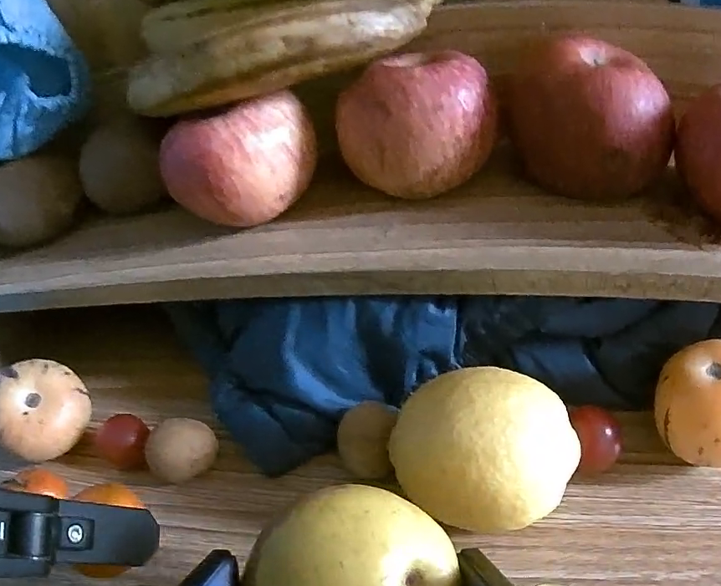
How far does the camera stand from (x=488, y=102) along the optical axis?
0.233 meters

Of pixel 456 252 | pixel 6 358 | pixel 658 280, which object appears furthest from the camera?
pixel 6 358

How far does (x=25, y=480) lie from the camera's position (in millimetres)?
232

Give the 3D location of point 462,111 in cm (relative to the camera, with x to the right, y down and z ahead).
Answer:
(3.7, -6.9, 22.6)

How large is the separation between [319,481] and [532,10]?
22.1 centimetres

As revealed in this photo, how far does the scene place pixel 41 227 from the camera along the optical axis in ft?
0.978

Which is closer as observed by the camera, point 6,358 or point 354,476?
point 354,476

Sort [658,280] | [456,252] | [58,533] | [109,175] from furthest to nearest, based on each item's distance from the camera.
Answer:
[109,175] → [456,252] → [658,280] → [58,533]

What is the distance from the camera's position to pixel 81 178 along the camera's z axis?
29.9 centimetres

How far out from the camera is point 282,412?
9.64 inches

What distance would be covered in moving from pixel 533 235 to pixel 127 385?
211 mm

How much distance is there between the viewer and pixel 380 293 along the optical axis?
23.3 centimetres

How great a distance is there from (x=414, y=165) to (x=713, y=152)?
111 millimetres

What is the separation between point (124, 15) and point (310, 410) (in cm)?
23.6

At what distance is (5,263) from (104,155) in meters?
0.085

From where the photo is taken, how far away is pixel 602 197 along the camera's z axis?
0.757ft

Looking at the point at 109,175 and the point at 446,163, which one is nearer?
the point at 446,163

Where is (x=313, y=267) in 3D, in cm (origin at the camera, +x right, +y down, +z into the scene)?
(-1.8, -1.0, 23.6)

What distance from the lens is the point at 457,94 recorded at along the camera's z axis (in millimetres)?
225

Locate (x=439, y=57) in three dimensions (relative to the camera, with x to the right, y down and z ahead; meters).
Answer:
(0.031, -0.096, 0.239)

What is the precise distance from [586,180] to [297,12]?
0.401 feet

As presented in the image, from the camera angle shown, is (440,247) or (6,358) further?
(6,358)

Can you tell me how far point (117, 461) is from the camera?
251mm
